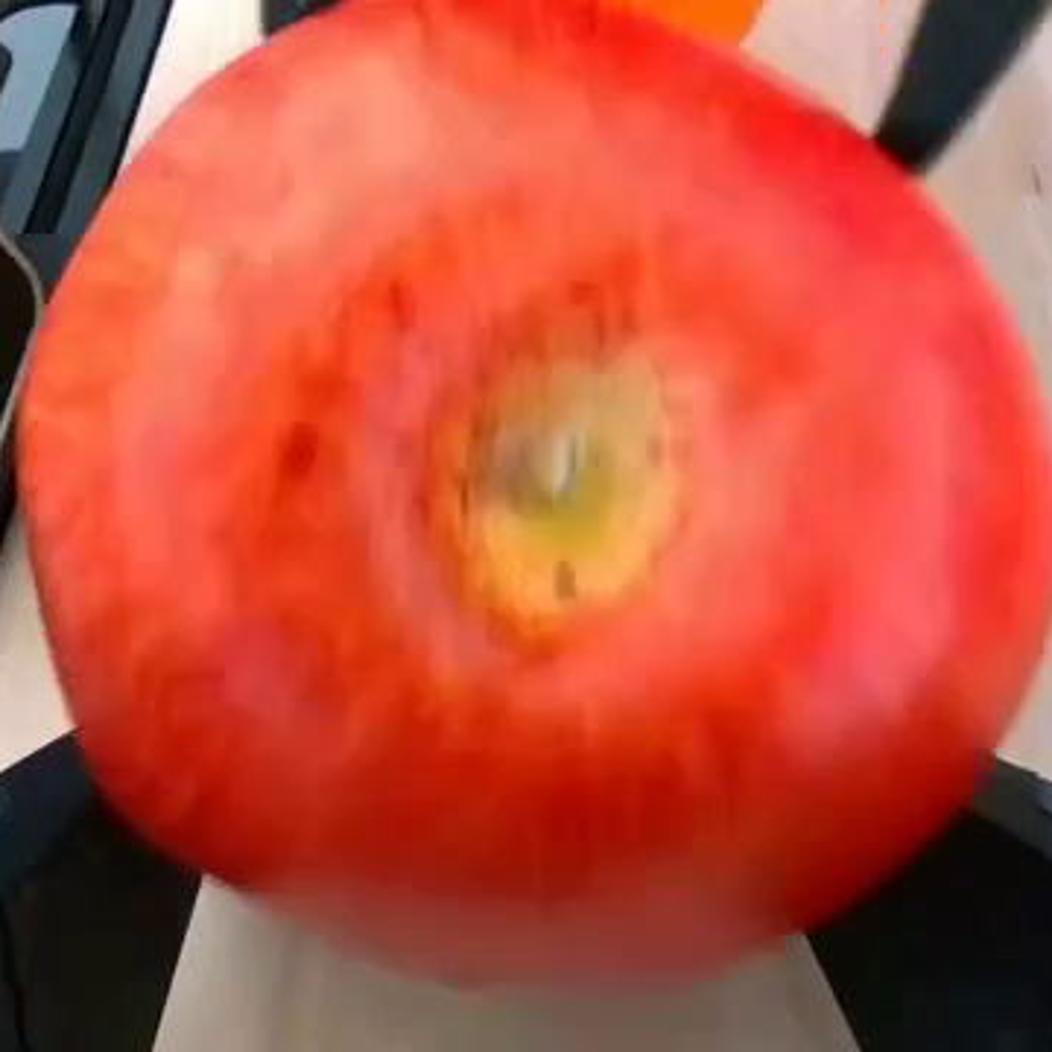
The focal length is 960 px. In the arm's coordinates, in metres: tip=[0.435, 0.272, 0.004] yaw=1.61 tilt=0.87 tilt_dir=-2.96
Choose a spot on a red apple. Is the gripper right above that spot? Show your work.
Red apple: at (539, 471)
Going straight down, the gripper lands at: (503, 694)
Error right in the image ≈ 0.007 m
Error up in the image ≈ -0.004 m
Image right, in the arm's axes = (cos(yaw), sin(yaw)) = (cos(1.61), sin(1.61)) = (-0.039, 0.999)
Image up, in the arm's axes = (-sin(yaw), cos(yaw)) = (-0.999, -0.039)
Move = error right · image right + error up · image up = 0.007 · (-0.039, 0.999) + (-0.004) · (-0.999, -0.039) = (0.004, 0.007) m
New position = tip + move = (0.435, 0.272) + (0.004, 0.007) = (0.439, 0.279) m
Length of the move = √(0.004² + 0.007²) = 0.008 m
Lined up (within 0.02 m)? 0.008 < 0.02, so yes
